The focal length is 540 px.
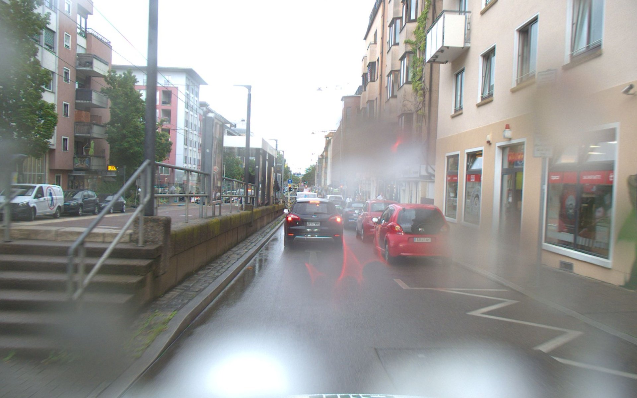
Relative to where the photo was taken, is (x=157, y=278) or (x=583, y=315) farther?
(x=583, y=315)

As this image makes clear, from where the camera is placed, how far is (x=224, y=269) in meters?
10.2

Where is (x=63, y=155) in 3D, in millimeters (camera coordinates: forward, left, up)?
(45123, 21898, 3284)

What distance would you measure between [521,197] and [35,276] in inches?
495

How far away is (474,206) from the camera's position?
18.7 metres

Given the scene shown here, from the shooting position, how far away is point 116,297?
565cm

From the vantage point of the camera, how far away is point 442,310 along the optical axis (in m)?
7.69

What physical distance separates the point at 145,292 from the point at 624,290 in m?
7.88

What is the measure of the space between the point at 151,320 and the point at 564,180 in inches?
391

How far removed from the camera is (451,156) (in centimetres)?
2171

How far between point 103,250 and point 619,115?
30.0 ft

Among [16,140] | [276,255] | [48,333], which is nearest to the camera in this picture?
[48,333]

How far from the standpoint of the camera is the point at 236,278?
10027mm

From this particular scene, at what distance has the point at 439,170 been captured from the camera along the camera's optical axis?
2339cm

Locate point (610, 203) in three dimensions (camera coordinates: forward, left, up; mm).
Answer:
(10657, -5713, -149)

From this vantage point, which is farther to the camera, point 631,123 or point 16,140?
point 16,140

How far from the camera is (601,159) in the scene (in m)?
10.7

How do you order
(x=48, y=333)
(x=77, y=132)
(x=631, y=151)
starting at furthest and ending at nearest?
(x=77, y=132) > (x=631, y=151) > (x=48, y=333)

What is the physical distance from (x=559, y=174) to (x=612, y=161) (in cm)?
214

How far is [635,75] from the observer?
9.58 m

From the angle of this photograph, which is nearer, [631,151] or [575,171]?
[631,151]

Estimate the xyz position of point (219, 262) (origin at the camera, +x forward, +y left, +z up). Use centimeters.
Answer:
(1125, 218, -134)

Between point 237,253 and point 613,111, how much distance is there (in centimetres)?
862
